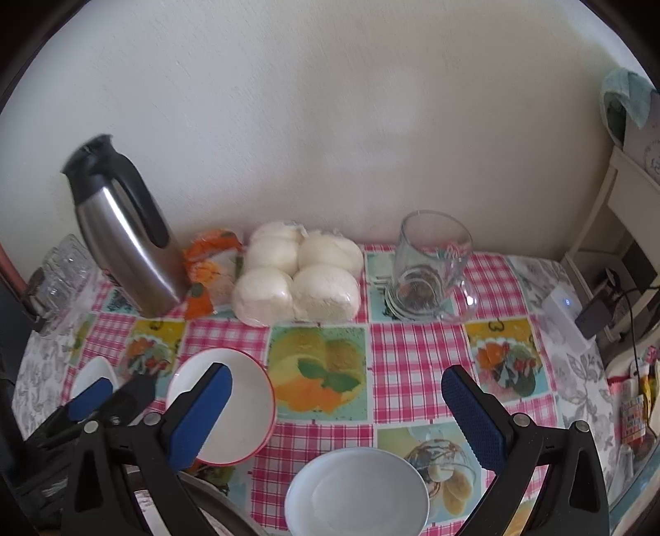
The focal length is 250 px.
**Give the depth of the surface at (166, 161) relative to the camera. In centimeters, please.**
30.3 centimetres

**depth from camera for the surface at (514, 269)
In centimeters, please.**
35.3 centimetres

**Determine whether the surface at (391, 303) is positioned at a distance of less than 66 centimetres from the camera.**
yes

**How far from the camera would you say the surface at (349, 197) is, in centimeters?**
37.0 centimetres

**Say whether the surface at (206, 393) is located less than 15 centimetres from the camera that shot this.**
yes

